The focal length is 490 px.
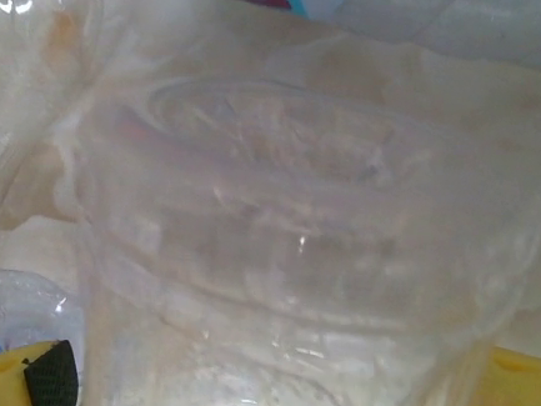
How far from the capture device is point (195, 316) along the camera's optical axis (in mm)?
124

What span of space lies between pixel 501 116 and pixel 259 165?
0.056m

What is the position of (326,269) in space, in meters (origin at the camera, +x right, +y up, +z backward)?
(0.013, -0.015, -0.113)

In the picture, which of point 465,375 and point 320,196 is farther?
point 320,196

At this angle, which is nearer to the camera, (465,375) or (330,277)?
(465,375)

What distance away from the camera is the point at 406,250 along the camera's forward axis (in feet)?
0.359

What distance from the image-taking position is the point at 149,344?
127 mm

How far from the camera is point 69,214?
0.487 ft

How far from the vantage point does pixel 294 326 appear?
115 mm

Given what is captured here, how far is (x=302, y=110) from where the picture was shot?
122mm

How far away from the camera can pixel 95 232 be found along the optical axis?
141 mm

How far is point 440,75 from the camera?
0.366ft

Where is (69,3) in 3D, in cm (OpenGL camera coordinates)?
(-6.1, 6.0, -14.2)

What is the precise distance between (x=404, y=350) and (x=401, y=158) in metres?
0.043

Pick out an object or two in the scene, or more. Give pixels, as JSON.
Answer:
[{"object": "clear bottle", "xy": [304, 251]}]

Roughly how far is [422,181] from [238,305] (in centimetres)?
5.2

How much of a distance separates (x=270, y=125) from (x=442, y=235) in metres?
0.048

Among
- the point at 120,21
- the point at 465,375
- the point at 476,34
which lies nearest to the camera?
the point at 465,375
